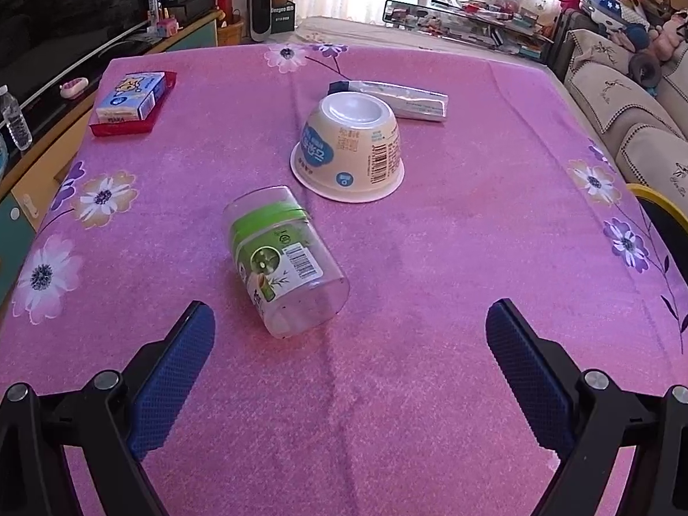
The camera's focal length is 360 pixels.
Give me the width of the paper cup at 347,154, please.
Answer:
8.0 cm
checking depth order, the paper cup at 347,154 or the tube at 408,102 nearer the camera?
Answer:
the paper cup
